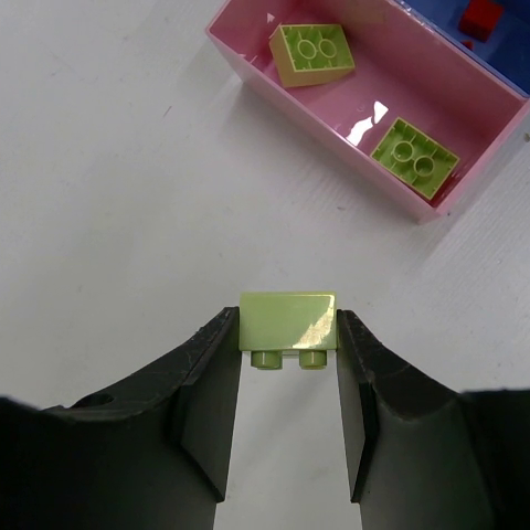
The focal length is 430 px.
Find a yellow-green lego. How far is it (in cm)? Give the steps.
Location: (313, 54)
Edge pixels: (274, 57), (349, 49)
Size in the image = √((349 − 274)² + (57 − 49)²) = 75 px
Real size ≈ 5.2 cm
Depth = focal length × real size / size in the image = 430 × 5.2 / 75 = 29.8 cm
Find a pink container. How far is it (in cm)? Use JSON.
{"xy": [413, 76], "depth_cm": 27.7}
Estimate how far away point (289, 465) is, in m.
0.314
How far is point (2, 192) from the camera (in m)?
0.341
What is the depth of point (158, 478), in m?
0.066
